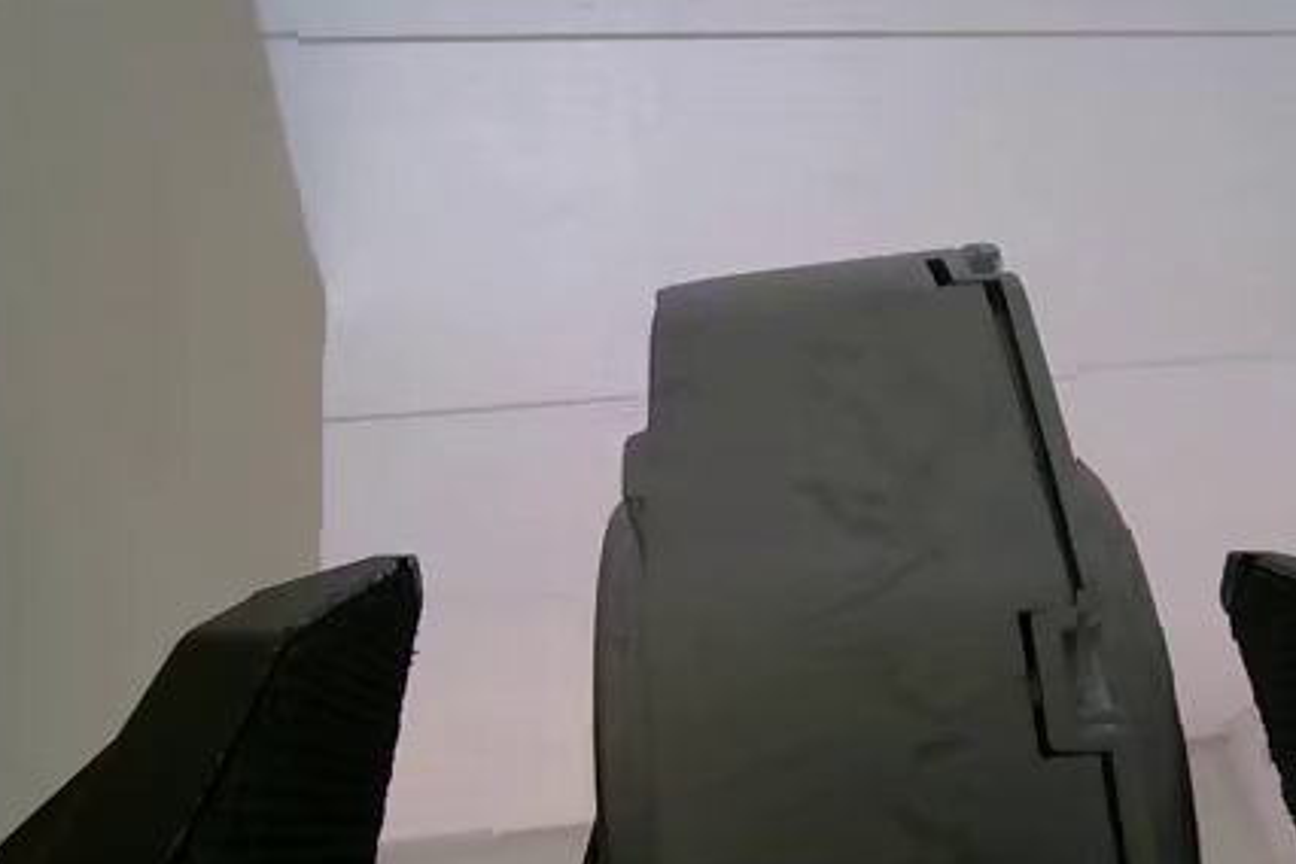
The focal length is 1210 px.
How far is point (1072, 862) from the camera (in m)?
0.082
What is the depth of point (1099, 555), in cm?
9.3
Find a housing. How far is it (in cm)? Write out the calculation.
Pixel: (841, 759)
Opposite edges: (597, 727), (1178, 727)
Apparent span = 1178 − 597 = 581 px
Real span ≈ 4.3 cm
Distance = focal length × real span ÷ apparent span = 1210 × 4.3 ÷ 581 = 9.0 cm
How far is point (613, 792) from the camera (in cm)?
8.9
